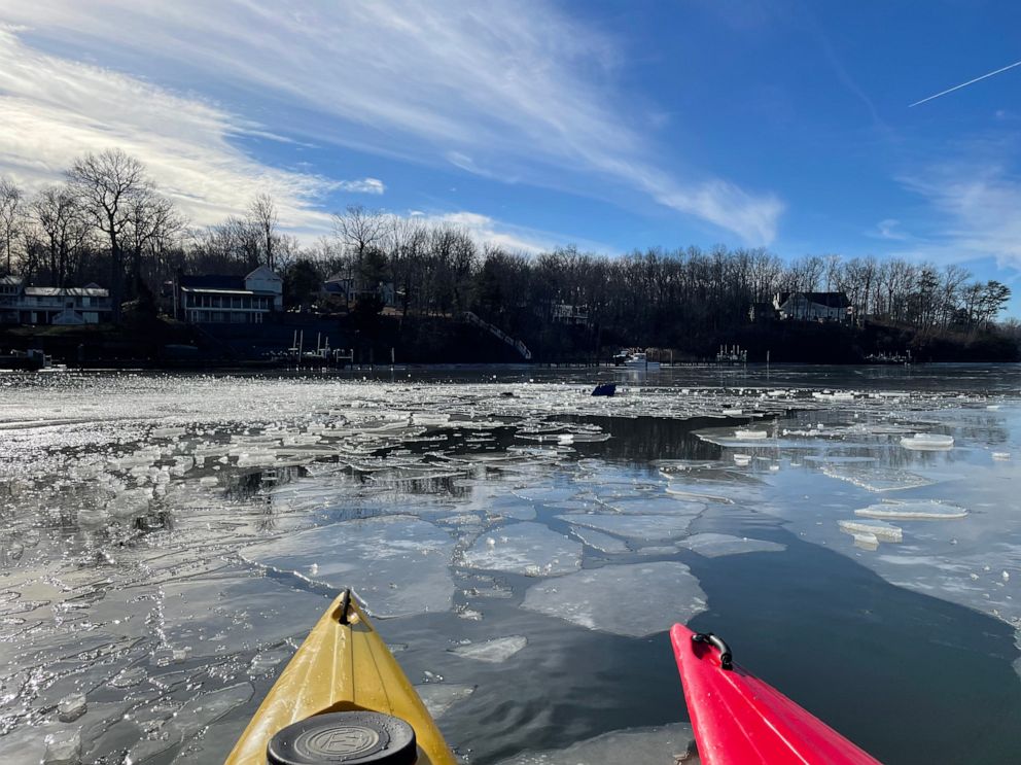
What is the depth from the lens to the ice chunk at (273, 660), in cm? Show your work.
Edges: (251, 660), (297, 648)
Real size across the view ≈ 28.0 cm
Apparent size = √((297 - 251)² + (660 - 648)²) = 48 px
Focal length ≈ 690 px
Depth = focal length × real size / apparent size = 690 × 28.0 / 48 = 402.5 cm
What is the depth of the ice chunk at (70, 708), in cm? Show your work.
Edges: (57, 708), (87, 708)
Real size across the view ≈ 14.9 cm
Apparent size = 87 - 57 = 30 px
Depth = focal length × real size / apparent size = 690 × 14.9 / 30 = 342.7 cm
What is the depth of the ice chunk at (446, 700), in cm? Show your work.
Edges: (415, 688), (474, 688)
Real size across the view ≈ 31.1 cm
Apparent size = 474 - 415 = 59 px
Depth = focal length × real size / apparent size = 690 × 31.1 / 59 = 363.7 cm
